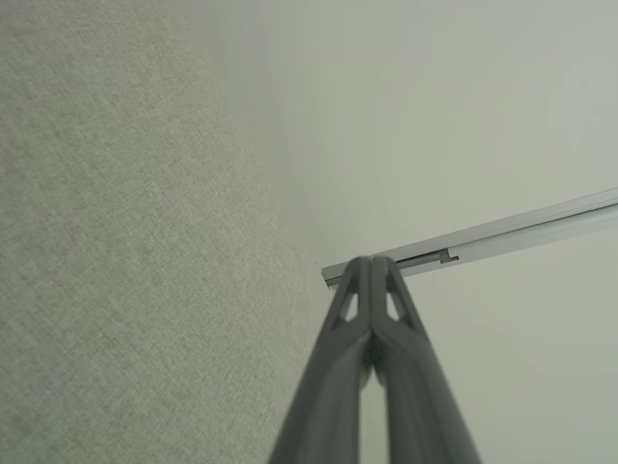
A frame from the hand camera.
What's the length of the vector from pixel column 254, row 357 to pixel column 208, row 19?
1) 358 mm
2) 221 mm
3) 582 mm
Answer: 3
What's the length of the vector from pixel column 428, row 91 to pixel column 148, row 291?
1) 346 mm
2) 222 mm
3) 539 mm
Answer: 3
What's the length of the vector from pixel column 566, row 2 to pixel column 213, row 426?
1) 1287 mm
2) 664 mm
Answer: 2
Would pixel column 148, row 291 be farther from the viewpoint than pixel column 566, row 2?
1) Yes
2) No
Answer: 2
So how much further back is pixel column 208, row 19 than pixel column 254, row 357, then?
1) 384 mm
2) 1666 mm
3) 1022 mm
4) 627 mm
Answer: 1
